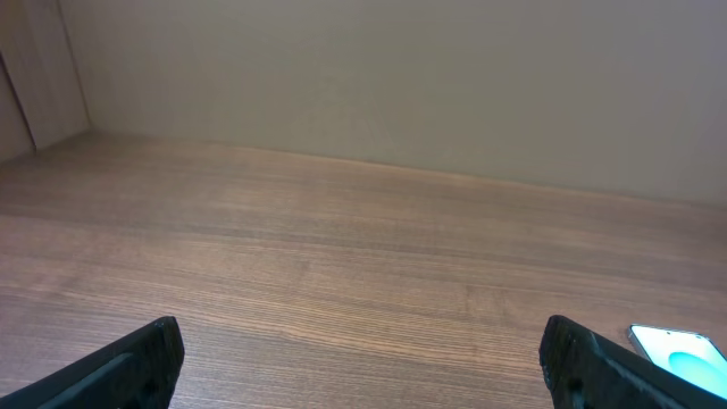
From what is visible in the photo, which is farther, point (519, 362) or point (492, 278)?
point (492, 278)

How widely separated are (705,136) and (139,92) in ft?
2.982

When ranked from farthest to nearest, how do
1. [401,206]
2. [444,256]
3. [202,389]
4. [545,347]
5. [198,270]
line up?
[401,206] > [444,256] > [198,270] > [202,389] > [545,347]

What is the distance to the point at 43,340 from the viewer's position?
0.278 m

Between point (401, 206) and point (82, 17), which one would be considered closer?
point (401, 206)

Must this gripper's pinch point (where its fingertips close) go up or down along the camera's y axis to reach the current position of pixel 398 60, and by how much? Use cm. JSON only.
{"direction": "up", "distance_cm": 25.0}

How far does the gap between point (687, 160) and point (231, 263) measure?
69.2cm

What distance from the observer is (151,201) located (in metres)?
0.460

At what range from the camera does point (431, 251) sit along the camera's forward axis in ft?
1.394

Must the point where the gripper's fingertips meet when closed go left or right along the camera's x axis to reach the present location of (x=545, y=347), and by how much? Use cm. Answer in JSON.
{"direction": "right", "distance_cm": 4.8}

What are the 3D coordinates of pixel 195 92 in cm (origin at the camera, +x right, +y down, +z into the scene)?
(-27.9, -18.7, 60.7)

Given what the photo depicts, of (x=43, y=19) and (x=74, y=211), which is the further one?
(x=43, y=19)

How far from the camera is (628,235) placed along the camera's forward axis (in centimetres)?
49.9

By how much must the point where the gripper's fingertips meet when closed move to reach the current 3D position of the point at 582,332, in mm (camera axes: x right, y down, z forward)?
(49, -6, -15)

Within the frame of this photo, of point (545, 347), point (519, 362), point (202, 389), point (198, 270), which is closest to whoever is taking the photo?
point (545, 347)

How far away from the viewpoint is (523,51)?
52.6 cm

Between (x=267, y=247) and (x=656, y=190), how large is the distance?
630 millimetres

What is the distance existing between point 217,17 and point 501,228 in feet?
1.678

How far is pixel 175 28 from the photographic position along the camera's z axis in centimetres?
56.2

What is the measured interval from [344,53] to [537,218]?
370 mm

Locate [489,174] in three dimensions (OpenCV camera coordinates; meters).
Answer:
(0.212, -0.053, 0.625)

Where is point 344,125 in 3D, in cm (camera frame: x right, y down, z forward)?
(-3.3, -13.2, 60.9)

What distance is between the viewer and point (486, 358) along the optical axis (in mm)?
302

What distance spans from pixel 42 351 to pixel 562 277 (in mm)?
478

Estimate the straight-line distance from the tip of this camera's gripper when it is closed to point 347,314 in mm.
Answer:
245

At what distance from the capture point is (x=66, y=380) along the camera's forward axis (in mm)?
61

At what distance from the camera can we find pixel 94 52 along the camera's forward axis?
59.2 centimetres
